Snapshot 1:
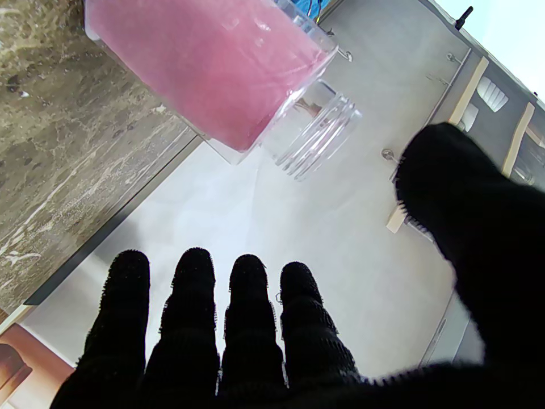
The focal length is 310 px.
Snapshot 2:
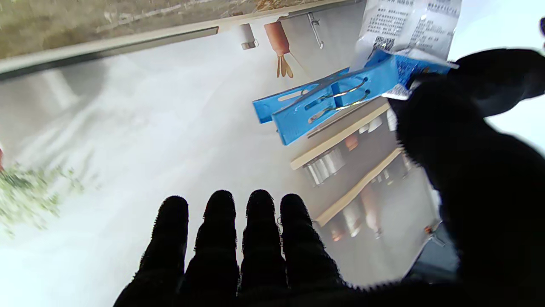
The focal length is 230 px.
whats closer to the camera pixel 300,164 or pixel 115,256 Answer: pixel 115,256
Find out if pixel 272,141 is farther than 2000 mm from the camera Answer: no
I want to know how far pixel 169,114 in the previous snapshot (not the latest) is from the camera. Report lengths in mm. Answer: 343
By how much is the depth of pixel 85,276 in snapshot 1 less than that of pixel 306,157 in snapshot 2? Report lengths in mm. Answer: 238
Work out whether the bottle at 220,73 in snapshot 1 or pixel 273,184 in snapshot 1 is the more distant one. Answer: pixel 273,184 in snapshot 1
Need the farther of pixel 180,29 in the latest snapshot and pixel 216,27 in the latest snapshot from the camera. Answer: pixel 216,27 in the latest snapshot
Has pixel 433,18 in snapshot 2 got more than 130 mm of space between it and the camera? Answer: yes
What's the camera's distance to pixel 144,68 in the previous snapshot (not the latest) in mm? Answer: 143
